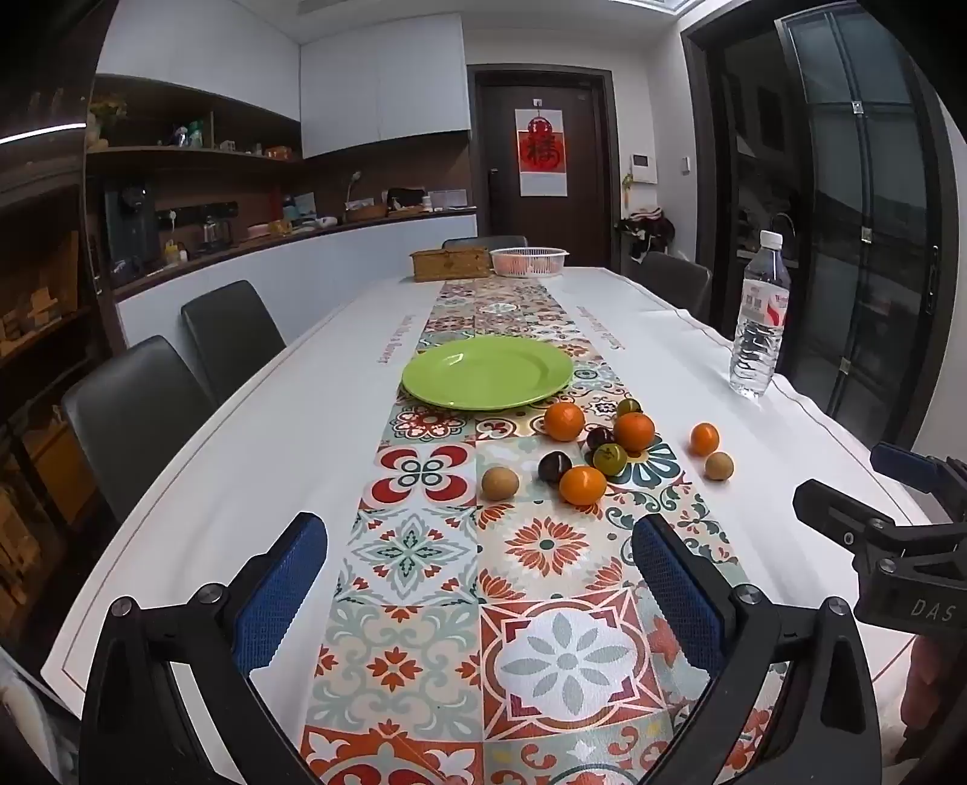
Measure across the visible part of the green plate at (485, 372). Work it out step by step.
Actual size ≈ 21.6 cm
Edges: (403, 372), (572, 372)
Size in pixels = 572 - 403 = 169 px
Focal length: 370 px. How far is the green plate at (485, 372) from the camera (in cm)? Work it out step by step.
Depth = focal length * actual size / size in pixels = 370 * 21.6 / 169 = 47.3 cm
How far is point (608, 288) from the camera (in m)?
0.962
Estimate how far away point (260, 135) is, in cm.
145.9
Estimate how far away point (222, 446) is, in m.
0.386
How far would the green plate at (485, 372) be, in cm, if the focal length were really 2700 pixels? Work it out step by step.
Depth = focal length * actual size / size in pixels = 2700 * 21.6 / 169 = 345.1 cm
